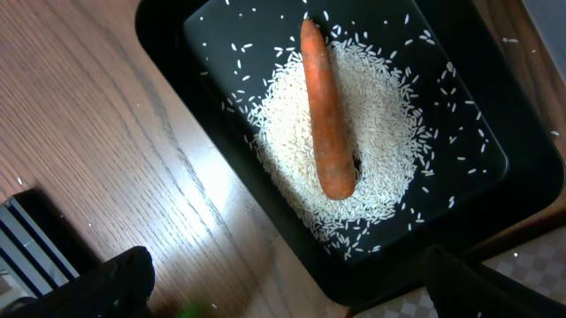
Please find the distance between the black tray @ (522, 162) and the gripper's fingertips. No need to be exact. Answer in a sentence.
I estimate 9 inches.

How much more forward travel do the fingers need to be level with the carrot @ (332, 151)? No need to be exact. Tell me briefly.
Close to 5 inches.

Relative to where the hand is now, is the carrot left or right? Tell me briefly.
Right.

